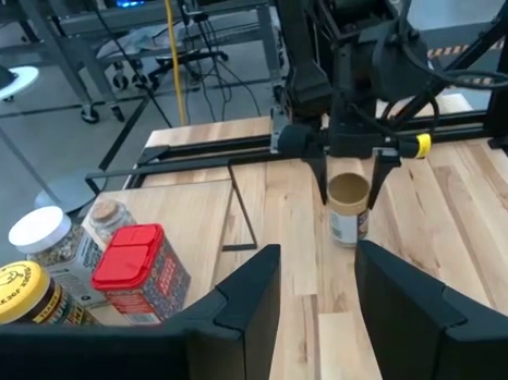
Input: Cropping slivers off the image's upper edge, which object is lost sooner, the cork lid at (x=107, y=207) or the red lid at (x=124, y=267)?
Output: the cork lid
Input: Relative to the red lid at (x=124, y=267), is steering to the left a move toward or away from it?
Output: toward
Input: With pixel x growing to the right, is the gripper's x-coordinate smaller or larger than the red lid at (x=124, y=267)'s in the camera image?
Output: larger
